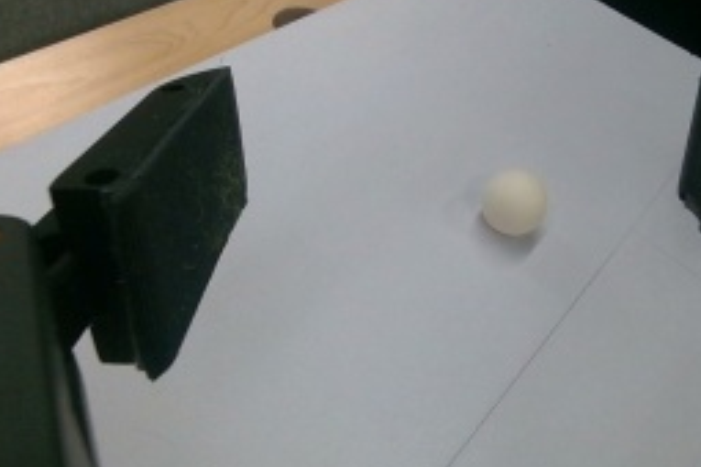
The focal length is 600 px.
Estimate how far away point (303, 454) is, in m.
0.264
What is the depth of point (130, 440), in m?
0.254
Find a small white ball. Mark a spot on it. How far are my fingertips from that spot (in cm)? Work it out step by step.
Where the fingertips would meet: at (451, 130), depth ≈ 10.8 cm
Small white ball: at (515, 201), depth ≈ 35.0 cm
Forward = object depth − fingertip depth = 35.0 − 10.8 = 24.2 cm
Right of the fingertips ≈ 4.8 cm
Down from the fingertips ≈ 3.1 cm
Distance = √(forward² + right² + down²) = √(24.2² + 4.8² + 3.1²) = 24.9 cm
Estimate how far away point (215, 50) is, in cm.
47.6
